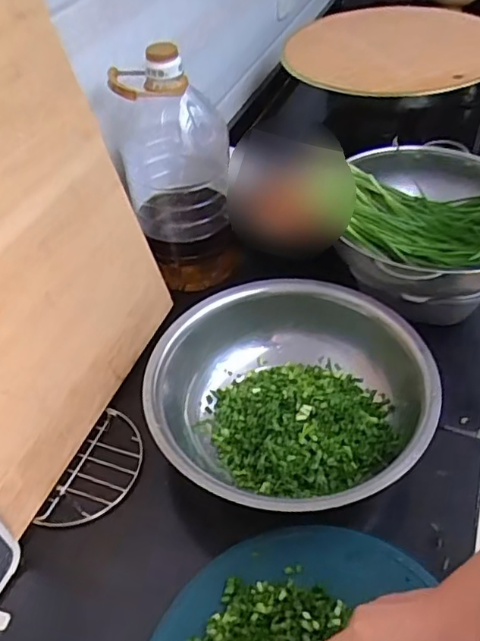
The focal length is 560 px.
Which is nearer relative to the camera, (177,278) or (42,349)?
(42,349)

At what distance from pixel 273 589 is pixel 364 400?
278 millimetres

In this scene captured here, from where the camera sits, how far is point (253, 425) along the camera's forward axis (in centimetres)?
71.0

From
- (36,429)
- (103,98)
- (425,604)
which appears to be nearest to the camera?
(425,604)

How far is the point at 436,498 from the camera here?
2.182 feet

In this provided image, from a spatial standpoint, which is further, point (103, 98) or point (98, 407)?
point (103, 98)

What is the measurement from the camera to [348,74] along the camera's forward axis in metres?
1.070

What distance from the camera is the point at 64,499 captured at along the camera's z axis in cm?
67.8

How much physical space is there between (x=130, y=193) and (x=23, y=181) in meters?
0.213

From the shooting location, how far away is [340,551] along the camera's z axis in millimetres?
612

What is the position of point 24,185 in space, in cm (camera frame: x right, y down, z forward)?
(-23.6, -14.7, 62.8)

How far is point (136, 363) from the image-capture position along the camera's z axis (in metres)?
0.815

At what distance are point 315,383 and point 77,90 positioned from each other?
46.4cm

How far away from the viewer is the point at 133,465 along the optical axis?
71.5 centimetres

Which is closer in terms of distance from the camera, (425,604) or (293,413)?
(425,604)

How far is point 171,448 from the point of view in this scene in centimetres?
60.8

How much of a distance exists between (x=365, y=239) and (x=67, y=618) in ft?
1.888

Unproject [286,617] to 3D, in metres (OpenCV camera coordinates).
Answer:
(0.045, 0.289, 0.534)

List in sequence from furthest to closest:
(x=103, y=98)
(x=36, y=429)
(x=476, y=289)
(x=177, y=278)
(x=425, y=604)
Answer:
(x=177, y=278), (x=103, y=98), (x=476, y=289), (x=36, y=429), (x=425, y=604)

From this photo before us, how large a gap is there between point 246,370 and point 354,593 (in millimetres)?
335

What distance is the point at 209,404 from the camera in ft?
2.525

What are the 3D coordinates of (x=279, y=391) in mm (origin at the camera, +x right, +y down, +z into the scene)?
(51, 92, 720)

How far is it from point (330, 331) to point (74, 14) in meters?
0.533
